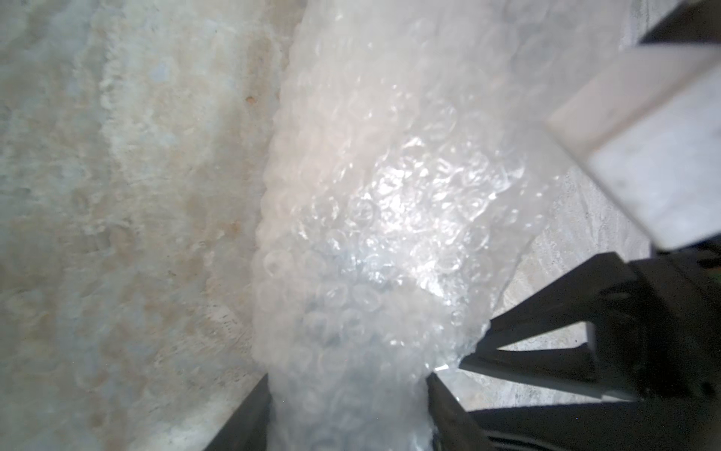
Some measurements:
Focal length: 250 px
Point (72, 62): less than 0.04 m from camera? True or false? false
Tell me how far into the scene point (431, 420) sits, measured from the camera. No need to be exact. I'd estimate 0.08 m.
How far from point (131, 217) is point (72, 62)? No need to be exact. Best guess: 0.05 m.
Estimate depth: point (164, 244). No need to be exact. Depth: 0.09 m.
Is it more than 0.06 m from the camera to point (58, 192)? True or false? true
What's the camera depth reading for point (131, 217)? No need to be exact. That's 0.09 m.
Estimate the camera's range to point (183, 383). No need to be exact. 0.09 m from the camera.
